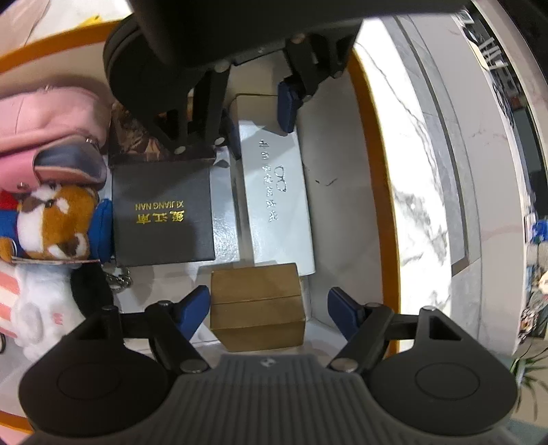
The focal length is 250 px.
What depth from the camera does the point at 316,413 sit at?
4.1 centimetres

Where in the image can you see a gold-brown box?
(257,304)

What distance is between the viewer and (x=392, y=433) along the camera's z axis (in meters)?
0.033

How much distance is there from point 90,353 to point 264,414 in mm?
50

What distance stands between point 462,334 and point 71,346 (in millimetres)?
119

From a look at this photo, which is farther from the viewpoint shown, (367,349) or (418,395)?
(367,349)

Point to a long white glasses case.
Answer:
(277, 199)

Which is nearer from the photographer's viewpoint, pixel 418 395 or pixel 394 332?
pixel 418 395

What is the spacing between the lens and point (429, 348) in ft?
0.191

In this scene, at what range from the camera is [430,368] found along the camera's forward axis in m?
0.050

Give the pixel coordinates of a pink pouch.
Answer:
(51, 130)

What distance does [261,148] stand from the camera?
0.215 metres

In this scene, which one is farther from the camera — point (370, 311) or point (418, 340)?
point (370, 311)

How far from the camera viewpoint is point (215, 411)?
4.1 centimetres

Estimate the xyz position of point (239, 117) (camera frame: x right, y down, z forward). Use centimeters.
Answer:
(-3.2, -10.1, 20.8)

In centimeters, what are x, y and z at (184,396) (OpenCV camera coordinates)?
(-1.9, 3.5, 4.4)

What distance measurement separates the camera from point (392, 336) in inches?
3.28

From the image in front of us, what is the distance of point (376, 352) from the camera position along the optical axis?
0.067 metres

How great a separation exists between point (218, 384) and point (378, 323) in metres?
0.058
